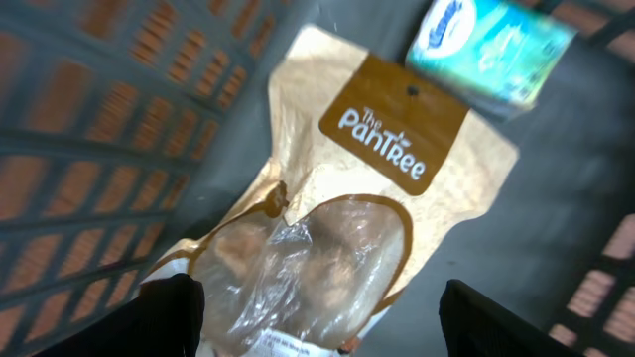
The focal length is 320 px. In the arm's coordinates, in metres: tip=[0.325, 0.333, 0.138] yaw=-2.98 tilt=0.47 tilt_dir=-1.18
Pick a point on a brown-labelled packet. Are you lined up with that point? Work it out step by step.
Brown-labelled packet: at (389, 165)
Where the gripper would land: (333, 242)
Offset right in the picture ≈ 0.030 m
Offset up in the picture ≈ 0.044 m
Picture right, in the arm's axes = (cos(yaw), sin(yaw)) = (cos(-2.98), sin(-2.98)) = (-0.987, -0.161)
Picture up, in the arm's axes = (-sin(yaw), cos(yaw)) = (0.161, -0.987)
Move = offset right × picture right + offset up × picture up = 0.030 × (-0.987, -0.161) + 0.044 × (0.161, -0.987) = (-0.023, -0.048) m
Goal = tip + move = (0.325, 0.333) + (-0.023, -0.048) = (0.302, 0.285) m
Distance to move = √((-0.023)² + (-0.048)²) = 0.053 m
Lined up (within 0.02 m)? 0.053 ≥ 0.02, so no
